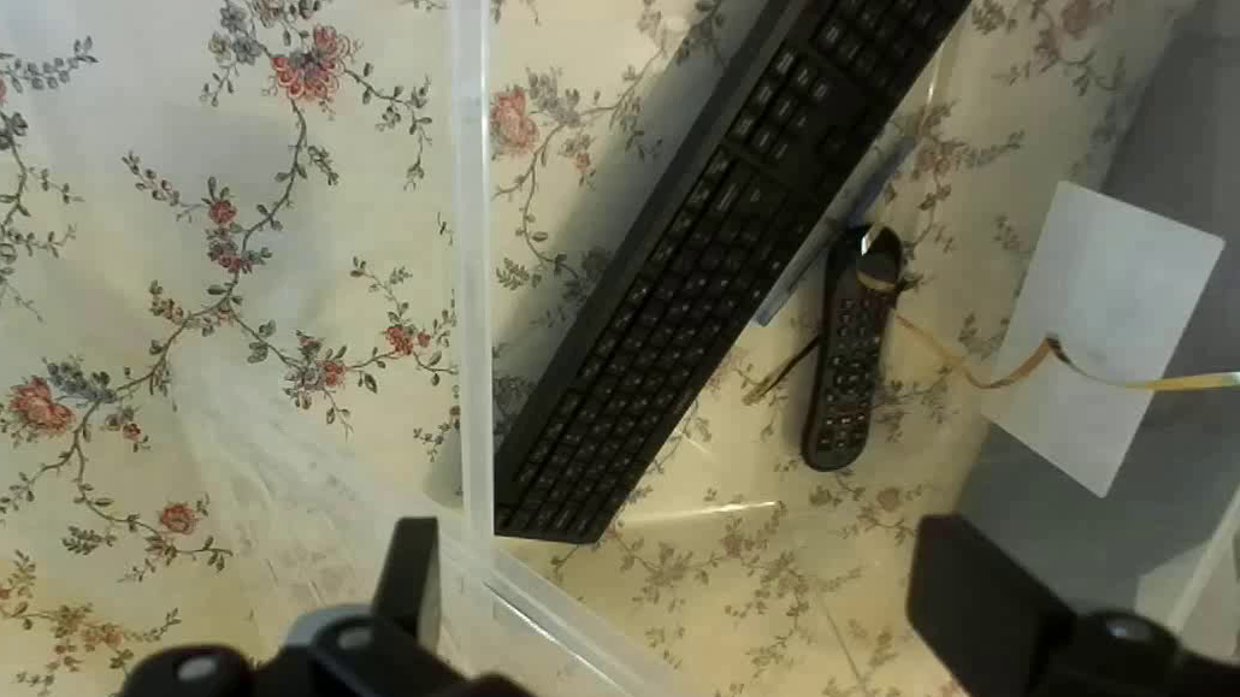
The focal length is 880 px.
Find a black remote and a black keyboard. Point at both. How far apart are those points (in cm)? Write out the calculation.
Black remote: pixel (846, 349), depth ~ 62.5 cm
Black keyboard: pixel (702, 276), depth ~ 57.6 cm
Gap in the image plane ~ 12.1 cm
Depth gap = 62.5 - 57.6 = 4.9 cm
Distance = sqrt(gap in the image plane**2 + depth gap**2) = sqrt(12.1**2 + 4.9**2) = 13.1 cm
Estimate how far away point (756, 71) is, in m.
0.503
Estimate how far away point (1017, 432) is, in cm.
56.9
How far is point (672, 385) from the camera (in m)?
0.621
